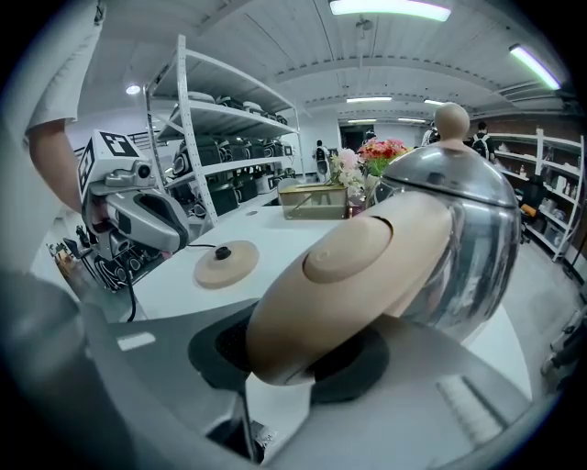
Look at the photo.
**What's the length of the vector from the surface at (x=305, y=197) to the surface at (x=198, y=303)?**
Around 0.388 metres, point to point.

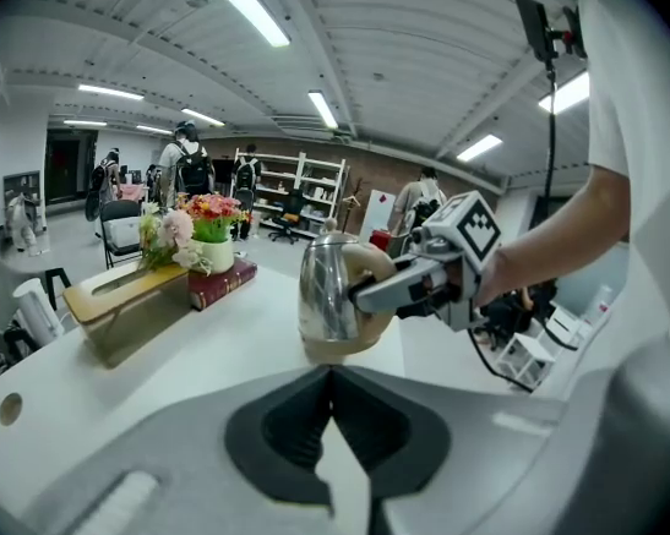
**What's the length of the vector from the surface at (x=402, y=157) to the surface at (x=442, y=299)?**
Around 4.713 metres, point to point.

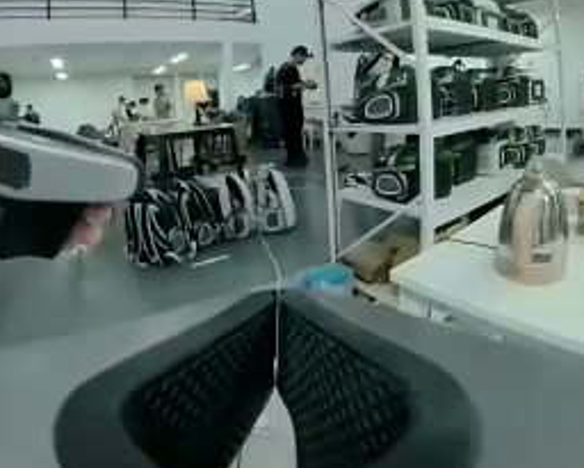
**What's the length of the vector from the surface at (x=370, y=261) to the surface at (x=450, y=174)?**
Around 0.584 metres, point to point.

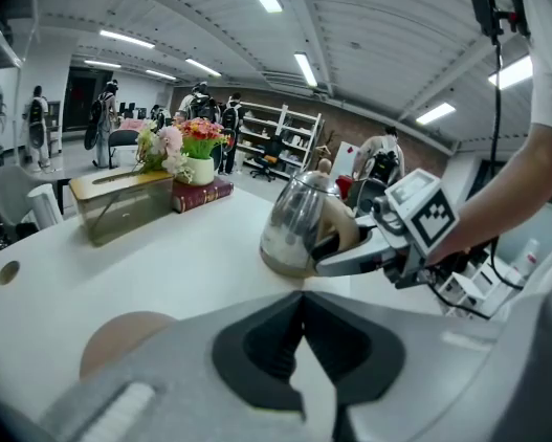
**What's the length of the vector from the surface at (x=201, y=126) to the surface at (x=177, y=185)?**
Around 0.180 metres, point to point.

